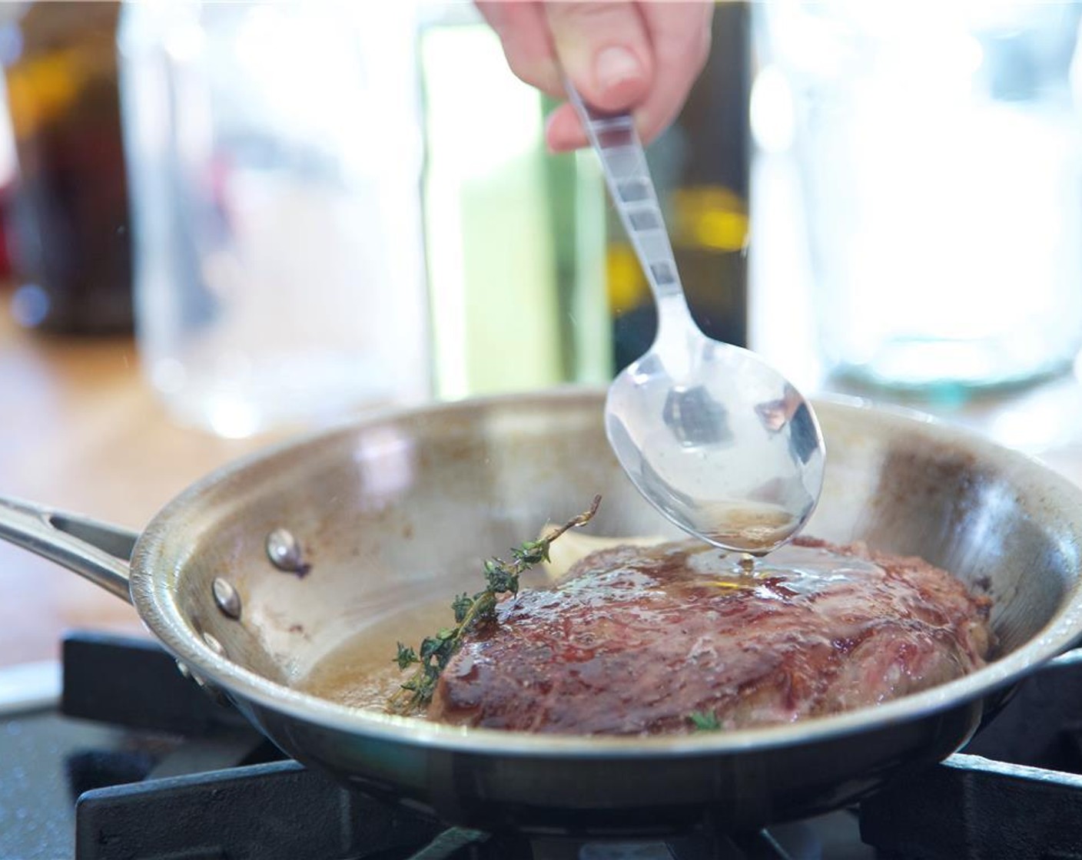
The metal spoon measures 5.1 cm across.
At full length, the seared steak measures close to 12.9 cm.
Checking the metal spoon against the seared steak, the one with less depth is the seared steak.
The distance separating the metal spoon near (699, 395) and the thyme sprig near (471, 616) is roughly 12.6 cm.
